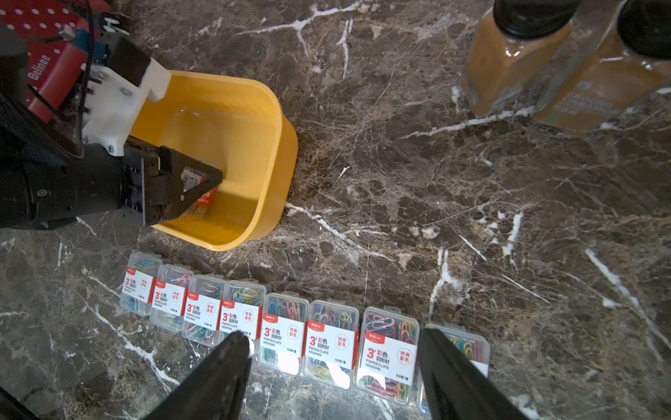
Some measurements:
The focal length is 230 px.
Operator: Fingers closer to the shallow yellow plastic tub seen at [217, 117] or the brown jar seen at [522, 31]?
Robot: Out of the brown jar seen at [522, 31] and the shallow yellow plastic tub seen at [217, 117], the TCP is closer to the brown jar.
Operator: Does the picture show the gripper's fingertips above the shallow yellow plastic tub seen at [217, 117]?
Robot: No.
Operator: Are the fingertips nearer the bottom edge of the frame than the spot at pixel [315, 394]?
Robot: No.
